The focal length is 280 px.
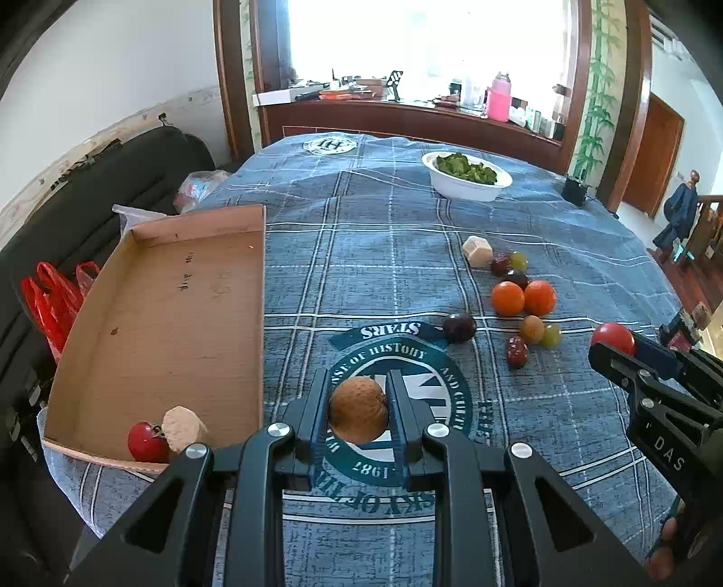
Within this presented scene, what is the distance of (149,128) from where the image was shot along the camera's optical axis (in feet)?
2.714

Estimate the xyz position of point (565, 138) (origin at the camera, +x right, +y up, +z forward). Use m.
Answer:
(0.654, 0.530, 0.579)

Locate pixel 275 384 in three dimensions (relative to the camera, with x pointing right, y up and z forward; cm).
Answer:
(-6.3, -5.9, 19.8)

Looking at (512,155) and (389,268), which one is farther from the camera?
(512,155)

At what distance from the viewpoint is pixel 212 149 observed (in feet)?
3.870

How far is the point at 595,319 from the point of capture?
23.5cm

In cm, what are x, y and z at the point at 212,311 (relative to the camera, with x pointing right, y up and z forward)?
(-13.7, -0.5, 23.7)

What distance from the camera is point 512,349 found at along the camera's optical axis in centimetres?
20.2

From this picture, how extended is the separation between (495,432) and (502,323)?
0.108 metres

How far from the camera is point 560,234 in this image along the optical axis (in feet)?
1.159

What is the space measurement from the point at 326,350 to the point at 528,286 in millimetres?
201

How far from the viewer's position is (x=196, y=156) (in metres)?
0.960

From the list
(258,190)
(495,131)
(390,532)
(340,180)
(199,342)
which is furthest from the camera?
(495,131)

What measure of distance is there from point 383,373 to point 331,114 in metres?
0.970

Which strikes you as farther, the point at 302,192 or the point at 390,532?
the point at 302,192

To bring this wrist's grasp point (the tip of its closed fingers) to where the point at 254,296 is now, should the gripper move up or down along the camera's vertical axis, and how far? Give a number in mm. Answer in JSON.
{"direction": "up", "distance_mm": 43}

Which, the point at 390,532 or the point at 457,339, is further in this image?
the point at 457,339

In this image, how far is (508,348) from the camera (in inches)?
8.13

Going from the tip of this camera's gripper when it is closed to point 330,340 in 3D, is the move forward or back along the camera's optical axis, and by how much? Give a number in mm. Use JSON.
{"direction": "forward", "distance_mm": 96}

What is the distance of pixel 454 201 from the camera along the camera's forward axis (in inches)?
14.36

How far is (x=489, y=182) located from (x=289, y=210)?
29.4cm

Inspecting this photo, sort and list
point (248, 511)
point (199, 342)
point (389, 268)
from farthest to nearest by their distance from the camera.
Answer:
point (389, 268) → point (199, 342) → point (248, 511)

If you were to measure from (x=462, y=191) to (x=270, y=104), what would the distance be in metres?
0.952

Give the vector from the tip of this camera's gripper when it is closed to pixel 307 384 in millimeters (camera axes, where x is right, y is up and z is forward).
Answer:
(-38, -25, 70)

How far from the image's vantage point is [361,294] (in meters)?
0.262

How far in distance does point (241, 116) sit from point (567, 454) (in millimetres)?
1622

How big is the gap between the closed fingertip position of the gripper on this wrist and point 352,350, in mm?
90
